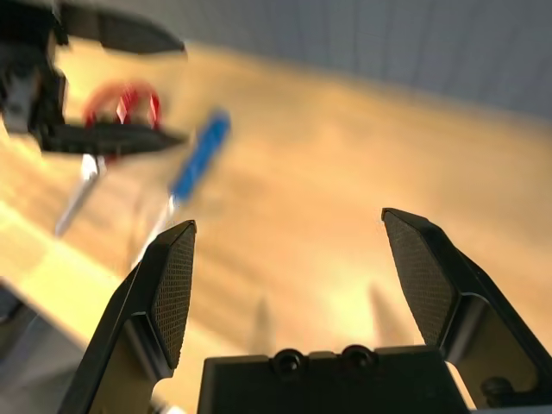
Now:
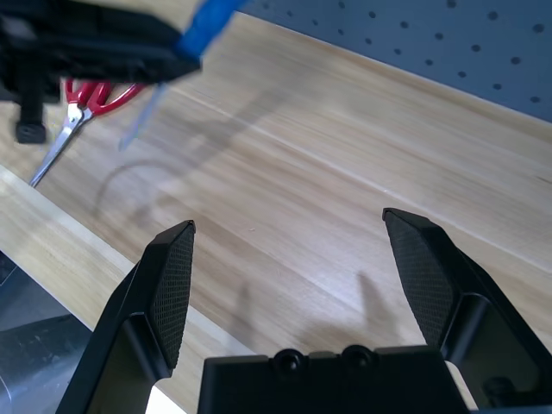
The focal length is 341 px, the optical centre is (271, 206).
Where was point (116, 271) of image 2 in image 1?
hidden
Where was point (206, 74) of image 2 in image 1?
hidden
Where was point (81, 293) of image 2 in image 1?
hidden
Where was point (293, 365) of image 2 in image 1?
on the gripper
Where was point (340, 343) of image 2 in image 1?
hidden
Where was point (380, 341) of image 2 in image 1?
hidden
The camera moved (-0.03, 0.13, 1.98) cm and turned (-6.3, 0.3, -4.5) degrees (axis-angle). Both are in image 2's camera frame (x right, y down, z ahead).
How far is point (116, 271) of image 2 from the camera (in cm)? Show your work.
Same point in image 1: hidden, so can't triangulate
Estimated depth ≈ 25.5 cm
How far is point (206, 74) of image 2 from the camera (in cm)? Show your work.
Same point in image 1: hidden, so can't triangulate
Estimated depth ≈ 31.0 cm
